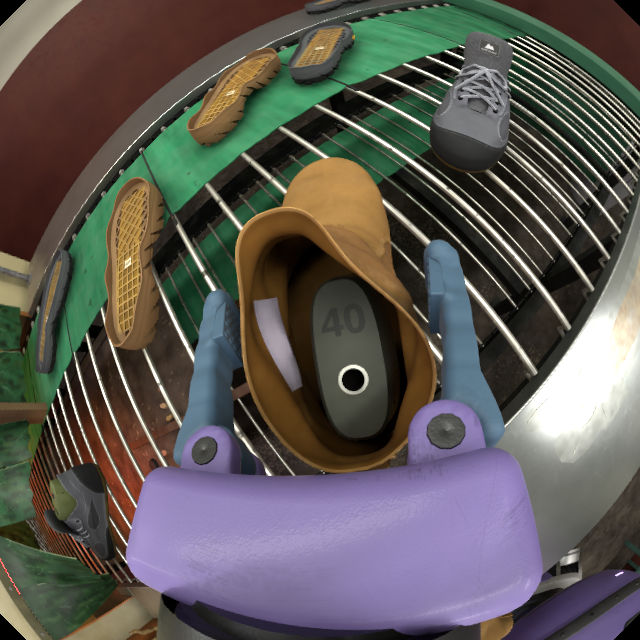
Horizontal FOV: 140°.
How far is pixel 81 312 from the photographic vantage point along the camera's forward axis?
14.35 inches

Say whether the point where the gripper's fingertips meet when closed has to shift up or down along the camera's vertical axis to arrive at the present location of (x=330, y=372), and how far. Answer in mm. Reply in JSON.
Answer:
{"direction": "down", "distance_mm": 44}

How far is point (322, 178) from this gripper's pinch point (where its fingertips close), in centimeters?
13.8

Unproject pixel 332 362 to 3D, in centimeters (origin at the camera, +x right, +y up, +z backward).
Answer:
(0.6, -2.1, -13.0)

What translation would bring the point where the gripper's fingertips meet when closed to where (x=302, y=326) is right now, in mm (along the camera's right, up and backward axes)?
(-15, -22, -41)

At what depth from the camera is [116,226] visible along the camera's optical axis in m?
0.331

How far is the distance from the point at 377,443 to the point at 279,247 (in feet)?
0.417

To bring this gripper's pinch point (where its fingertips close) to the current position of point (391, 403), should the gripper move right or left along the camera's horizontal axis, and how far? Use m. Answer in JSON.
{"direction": "right", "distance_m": 0.032}

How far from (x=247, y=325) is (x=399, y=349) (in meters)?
0.096

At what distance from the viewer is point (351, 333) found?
0.428 feet

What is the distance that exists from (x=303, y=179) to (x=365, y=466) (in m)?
0.237

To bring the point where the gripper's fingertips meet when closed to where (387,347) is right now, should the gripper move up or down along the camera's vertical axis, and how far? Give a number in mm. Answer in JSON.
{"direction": "down", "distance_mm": 32}

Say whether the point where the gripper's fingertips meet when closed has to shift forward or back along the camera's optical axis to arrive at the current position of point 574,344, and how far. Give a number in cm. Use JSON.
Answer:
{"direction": "forward", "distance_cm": 3.8}

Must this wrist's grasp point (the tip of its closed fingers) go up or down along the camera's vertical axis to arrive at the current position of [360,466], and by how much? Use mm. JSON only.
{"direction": "down", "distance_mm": 80}

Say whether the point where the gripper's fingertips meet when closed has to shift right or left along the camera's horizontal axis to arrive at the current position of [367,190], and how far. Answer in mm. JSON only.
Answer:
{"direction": "right", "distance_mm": 38}

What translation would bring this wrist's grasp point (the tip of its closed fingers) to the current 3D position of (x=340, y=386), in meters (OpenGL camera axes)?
(0.007, -0.051, 0.008)

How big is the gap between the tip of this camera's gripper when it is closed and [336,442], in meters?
0.092

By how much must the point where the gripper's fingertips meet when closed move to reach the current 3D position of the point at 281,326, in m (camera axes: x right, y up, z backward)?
(-0.024, -0.021, -0.003)

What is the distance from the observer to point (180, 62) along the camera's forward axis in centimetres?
77.8

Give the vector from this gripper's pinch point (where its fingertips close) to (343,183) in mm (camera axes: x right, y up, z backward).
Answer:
(17, 101, -73)
